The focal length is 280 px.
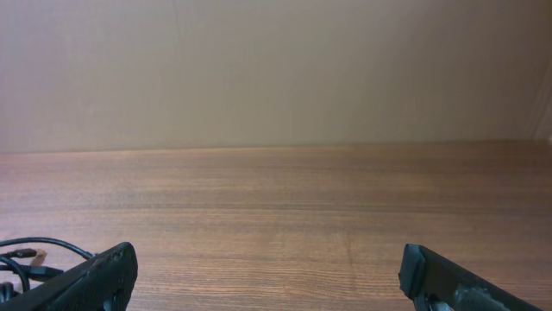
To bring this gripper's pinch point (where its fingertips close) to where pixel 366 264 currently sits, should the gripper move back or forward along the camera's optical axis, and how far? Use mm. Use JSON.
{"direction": "forward", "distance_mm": 225}

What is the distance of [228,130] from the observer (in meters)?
0.63

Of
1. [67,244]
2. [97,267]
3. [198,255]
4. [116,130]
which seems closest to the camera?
[97,267]

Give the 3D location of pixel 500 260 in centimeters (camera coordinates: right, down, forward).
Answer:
(25.8, 12.0, 31.4)

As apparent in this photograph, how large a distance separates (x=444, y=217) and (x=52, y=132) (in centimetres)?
82.1

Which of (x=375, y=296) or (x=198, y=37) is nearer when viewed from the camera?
(x=375, y=296)

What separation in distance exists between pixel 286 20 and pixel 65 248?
50.7 cm

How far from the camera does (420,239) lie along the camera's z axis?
349 millimetres

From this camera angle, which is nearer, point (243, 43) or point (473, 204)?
point (473, 204)

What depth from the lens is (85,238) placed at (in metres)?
0.39

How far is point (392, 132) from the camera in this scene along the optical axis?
0.61 metres

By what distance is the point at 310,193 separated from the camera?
45.7 cm

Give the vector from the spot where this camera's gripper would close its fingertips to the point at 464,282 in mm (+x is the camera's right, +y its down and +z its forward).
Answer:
(47, -4, -28)

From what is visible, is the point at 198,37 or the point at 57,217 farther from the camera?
the point at 198,37

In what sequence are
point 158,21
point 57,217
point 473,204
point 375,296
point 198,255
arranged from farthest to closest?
1. point 158,21
2. point 57,217
3. point 473,204
4. point 198,255
5. point 375,296

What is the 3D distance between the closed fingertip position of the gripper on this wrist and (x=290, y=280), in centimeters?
23.7

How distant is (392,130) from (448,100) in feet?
0.40

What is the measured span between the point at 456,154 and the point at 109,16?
0.73 meters

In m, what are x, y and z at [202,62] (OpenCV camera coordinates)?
(-0.144, -0.187, 0.566)

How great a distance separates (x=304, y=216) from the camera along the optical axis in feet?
1.33

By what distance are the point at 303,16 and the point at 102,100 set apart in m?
0.47

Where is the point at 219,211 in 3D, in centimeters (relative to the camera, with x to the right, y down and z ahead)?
(-8.2, 8.6, 42.7)

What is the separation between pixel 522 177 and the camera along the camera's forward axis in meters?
0.46

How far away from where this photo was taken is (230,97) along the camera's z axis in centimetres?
59.5

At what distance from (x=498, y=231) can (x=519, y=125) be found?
0.36m

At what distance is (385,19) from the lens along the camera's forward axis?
1.673 feet

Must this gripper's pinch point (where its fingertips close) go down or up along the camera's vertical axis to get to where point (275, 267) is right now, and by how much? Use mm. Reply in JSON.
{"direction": "down", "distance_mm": 96}
